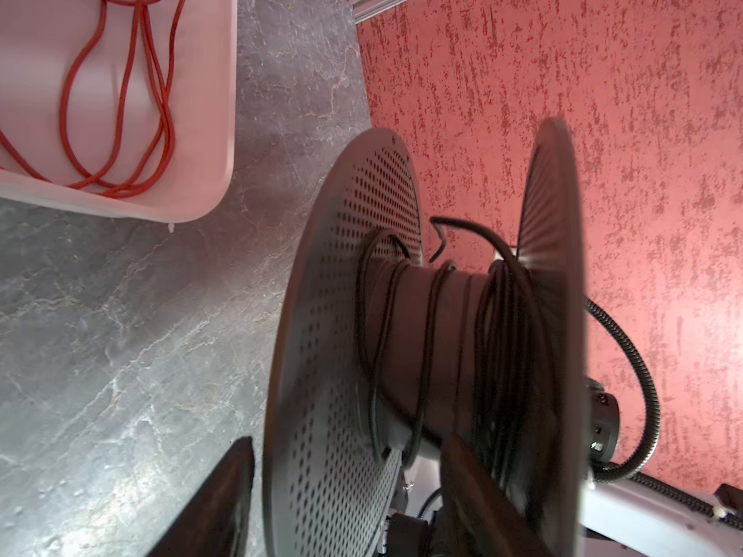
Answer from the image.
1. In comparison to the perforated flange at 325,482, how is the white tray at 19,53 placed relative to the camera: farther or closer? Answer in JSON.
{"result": "farther"}
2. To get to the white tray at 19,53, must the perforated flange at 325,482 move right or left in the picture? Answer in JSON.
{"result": "left"}
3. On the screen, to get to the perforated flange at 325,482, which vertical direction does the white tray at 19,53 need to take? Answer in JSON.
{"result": "down"}
